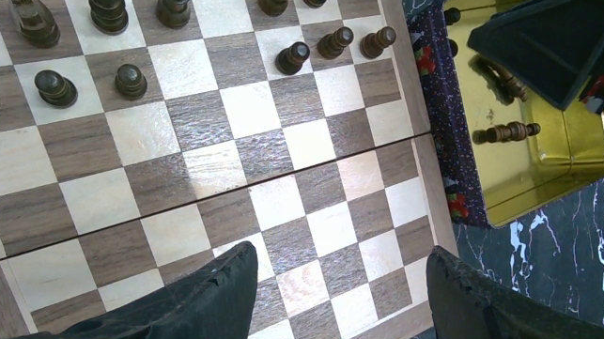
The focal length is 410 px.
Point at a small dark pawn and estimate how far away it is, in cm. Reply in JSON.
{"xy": [56, 87], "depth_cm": 18.1}
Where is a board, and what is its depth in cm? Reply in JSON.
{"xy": [120, 186], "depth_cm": 21.6}
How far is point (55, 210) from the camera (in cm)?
20.3
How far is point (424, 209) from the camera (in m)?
0.30
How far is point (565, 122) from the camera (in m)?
0.40
